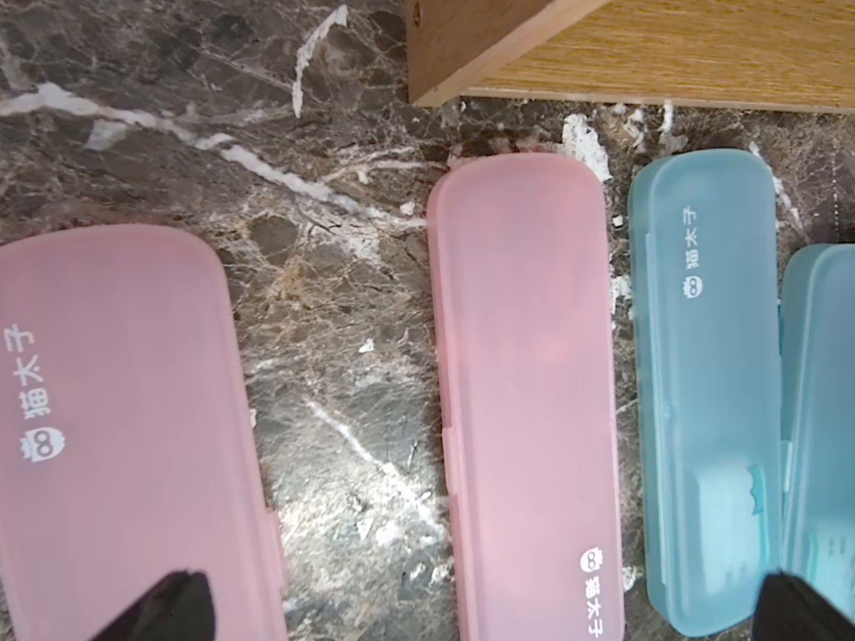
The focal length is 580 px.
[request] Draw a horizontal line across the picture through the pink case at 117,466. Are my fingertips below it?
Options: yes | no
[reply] yes
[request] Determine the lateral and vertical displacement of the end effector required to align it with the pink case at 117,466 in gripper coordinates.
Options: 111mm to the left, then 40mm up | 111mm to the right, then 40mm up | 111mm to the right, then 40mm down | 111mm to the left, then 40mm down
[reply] 111mm to the left, then 40mm down
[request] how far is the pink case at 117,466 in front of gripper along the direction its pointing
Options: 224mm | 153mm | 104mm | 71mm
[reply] 71mm
